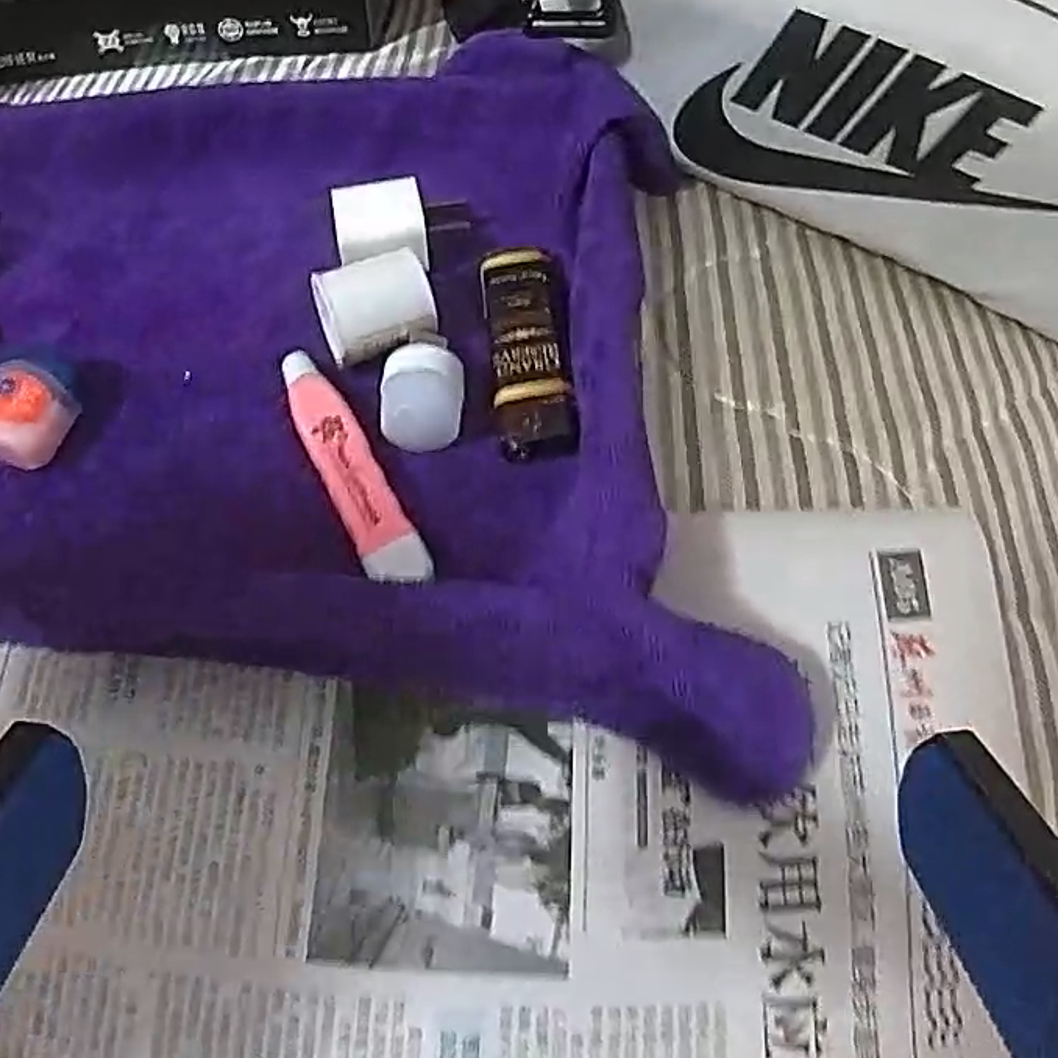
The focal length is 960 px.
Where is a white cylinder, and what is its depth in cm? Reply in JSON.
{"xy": [373, 303], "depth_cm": 27.7}
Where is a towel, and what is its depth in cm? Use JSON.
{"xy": [164, 231], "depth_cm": 33.7}
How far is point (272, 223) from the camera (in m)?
0.334
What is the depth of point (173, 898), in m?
0.206
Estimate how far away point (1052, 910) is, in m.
0.069
